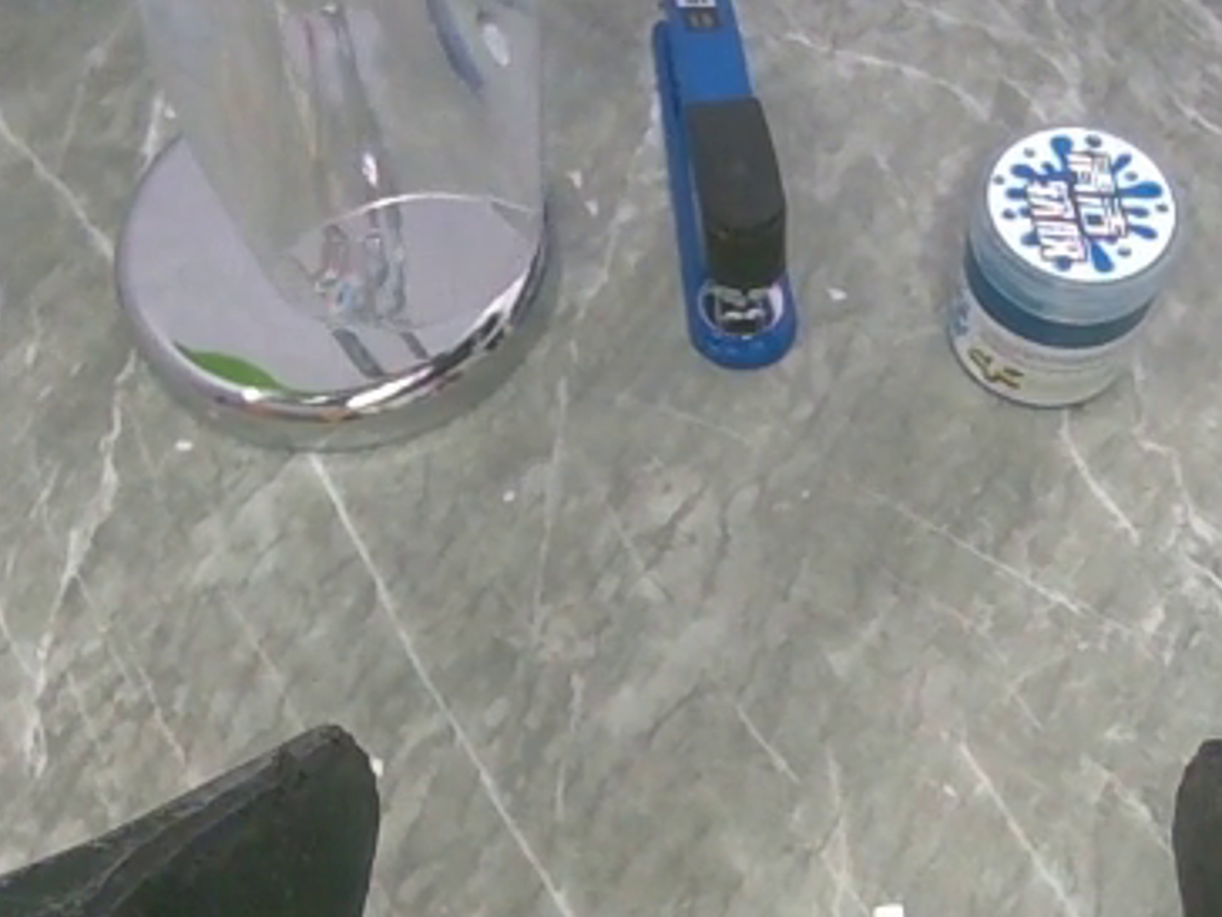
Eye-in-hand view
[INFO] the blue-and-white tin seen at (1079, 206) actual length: 9 cm.
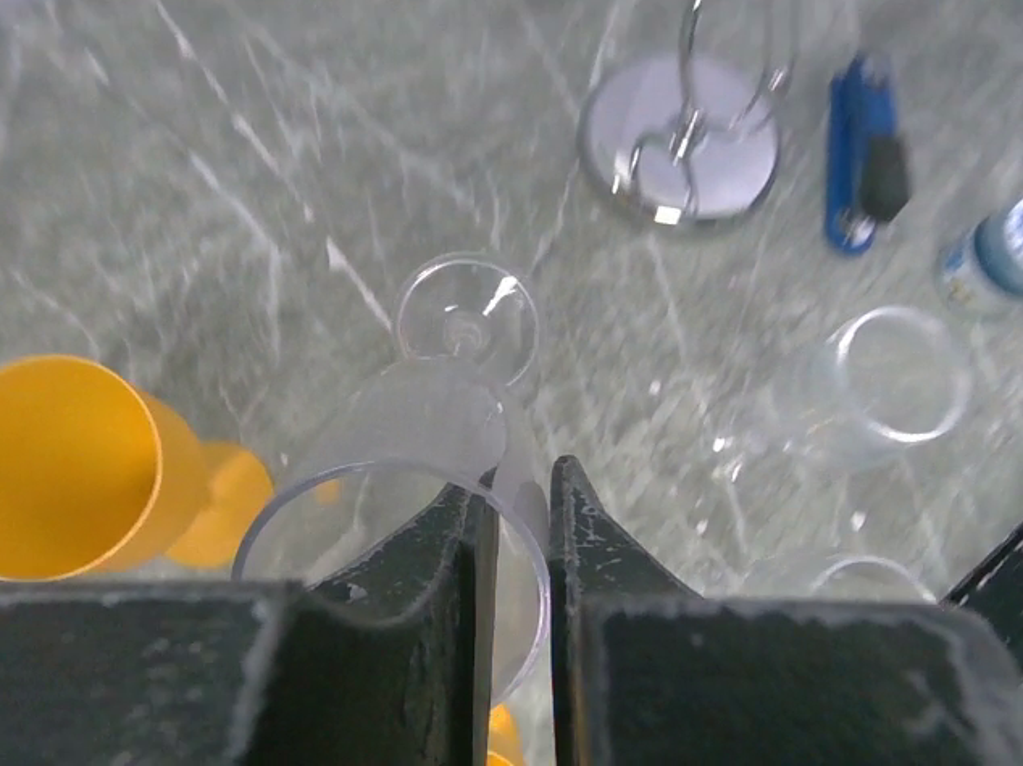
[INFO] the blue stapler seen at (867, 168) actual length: 15 cm.
